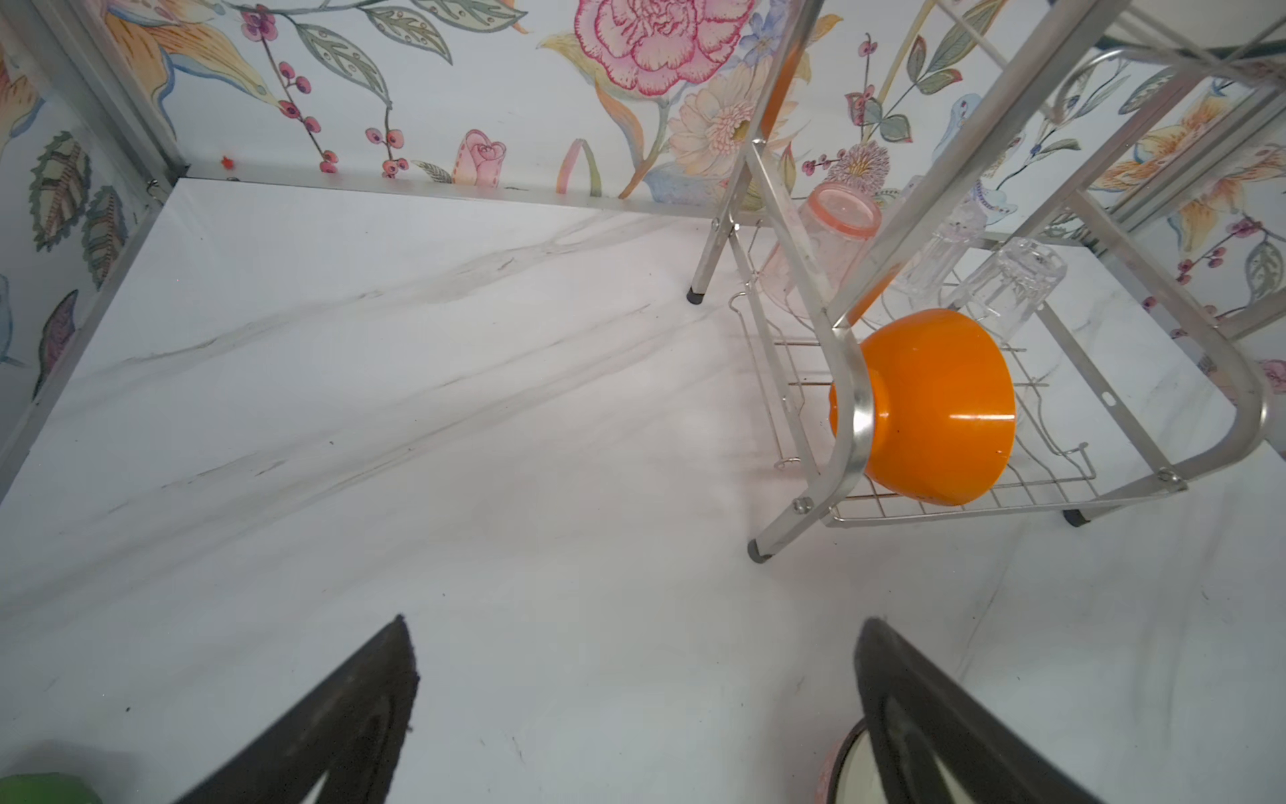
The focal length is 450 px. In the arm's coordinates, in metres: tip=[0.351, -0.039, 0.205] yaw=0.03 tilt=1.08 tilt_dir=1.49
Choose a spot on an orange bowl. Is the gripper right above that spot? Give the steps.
Orange bowl: pixel (933, 411)
Where the gripper would land: (562, 697)
Error right in the image ≈ 0.179 m
Error up in the image ≈ 0.115 m
Image right, in the arm's axes = (cos(yaw), sin(yaw)) = (cos(0.03), sin(0.03)) = (1.000, 0.030)
Image up, in the arm's axes = (-sin(yaw), cos(yaw)) = (-0.030, 1.000)
Move = error right × image right + error up × image up = 0.179 × (1.000, 0.030) + 0.115 × (-0.030, 1.000) = (0.176, 0.120) m
New position = tip + move = (0.351, -0.039) + (0.176, 0.120) = (0.527, 0.081) m
Distance to move = √(0.176² + 0.120²) = 0.213 m
Lined up (within 0.02 m)? 0.213 ≥ 0.02, so no
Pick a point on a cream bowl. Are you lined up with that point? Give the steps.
Cream bowl: pixel (852, 772)
Where the gripper would land: (562, 697)
Error right in the image ≈ 0.134 m
Error up in the image ≈ -0.031 m
Image right, in the arm's axes = (cos(yaw), sin(yaw)) = (cos(0.03), sin(0.03)) = (1.000, 0.030)
Image up, in the arm's axes = (-sin(yaw), cos(yaw)) = (-0.030, 1.000)
Move = error right × image right + error up × image up = 0.134 × (1.000, 0.030) + (-0.031) × (-0.030, 1.000) = (0.135, -0.027) m
New position = tip + move = (0.351, -0.039) + (0.135, -0.027) = (0.486, -0.066) m
Distance to move = √(0.135² + (-0.027)²) = 0.138 m
Lined up (within 0.02 m)? 0.138 ≥ 0.02, so no
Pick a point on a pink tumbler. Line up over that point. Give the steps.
Pink tumbler: pixel (828, 236)
Where the gripper would land: (562, 697)
Error right in the image ≈ 0.163 m
Error up in the image ≈ 0.259 m
Image right, in the arm's axes = (cos(yaw), sin(yaw)) = (cos(0.03), sin(0.03)) = (1.000, 0.030)
Image up, in the arm's axes = (-sin(yaw), cos(yaw)) = (-0.030, 1.000)
Move = error right × image right + error up × image up = 0.163 × (1.000, 0.030) + 0.259 × (-0.030, 1.000) = (0.155, 0.264) m
New position = tip + move = (0.351, -0.039) + (0.155, 0.264) = (0.506, 0.225) m
Distance to move = √(0.155² + 0.264²) = 0.306 m
Lined up before moving (within 0.02 m)? 0.306 ≥ 0.02, so no
